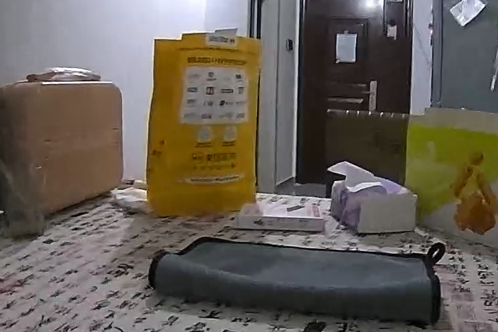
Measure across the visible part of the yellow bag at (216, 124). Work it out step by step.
Physical span ≈ 18.7 cm
Edges: (149, 122), (256, 126)
Apparent span = √((256 − 149)² + (126 − 122)²) = 107 px
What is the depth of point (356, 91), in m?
5.026
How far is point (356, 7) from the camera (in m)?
4.814
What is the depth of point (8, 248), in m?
0.626
